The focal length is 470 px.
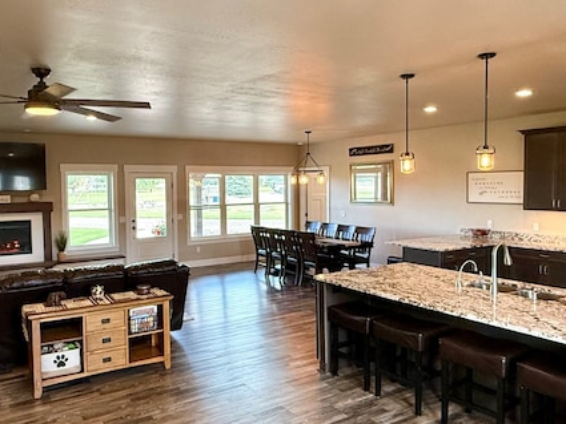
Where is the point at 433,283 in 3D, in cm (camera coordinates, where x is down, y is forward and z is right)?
(58, 391, 121)

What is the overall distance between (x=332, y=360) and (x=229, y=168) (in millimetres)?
6534

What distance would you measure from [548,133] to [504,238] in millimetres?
1655

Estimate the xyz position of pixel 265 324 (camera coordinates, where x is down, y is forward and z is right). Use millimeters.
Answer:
(1355, 5642, -220)

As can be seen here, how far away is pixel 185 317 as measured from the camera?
19.5 feet

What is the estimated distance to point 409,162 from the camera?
4.63 meters

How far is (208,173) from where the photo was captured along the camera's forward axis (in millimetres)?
9866

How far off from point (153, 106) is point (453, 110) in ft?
12.8

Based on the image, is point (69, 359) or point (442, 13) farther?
point (69, 359)

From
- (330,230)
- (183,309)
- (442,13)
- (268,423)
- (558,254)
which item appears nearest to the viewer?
(442,13)

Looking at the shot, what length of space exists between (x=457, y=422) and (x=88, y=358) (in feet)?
9.71

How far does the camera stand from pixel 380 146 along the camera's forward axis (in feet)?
30.3

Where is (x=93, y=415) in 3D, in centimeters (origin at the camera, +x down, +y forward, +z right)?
(152, 344, -142)

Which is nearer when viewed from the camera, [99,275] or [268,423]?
[268,423]

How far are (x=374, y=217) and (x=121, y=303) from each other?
250 inches

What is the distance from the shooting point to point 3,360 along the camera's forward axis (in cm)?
427

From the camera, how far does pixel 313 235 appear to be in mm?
7387

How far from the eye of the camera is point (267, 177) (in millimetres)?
10788

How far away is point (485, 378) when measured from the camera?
3.71m

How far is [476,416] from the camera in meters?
3.51

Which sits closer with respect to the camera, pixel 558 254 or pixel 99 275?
pixel 99 275

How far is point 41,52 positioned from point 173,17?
1251 millimetres

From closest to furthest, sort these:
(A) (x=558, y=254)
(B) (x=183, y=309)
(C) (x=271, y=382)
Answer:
(C) (x=271, y=382), (B) (x=183, y=309), (A) (x=558, y=254)
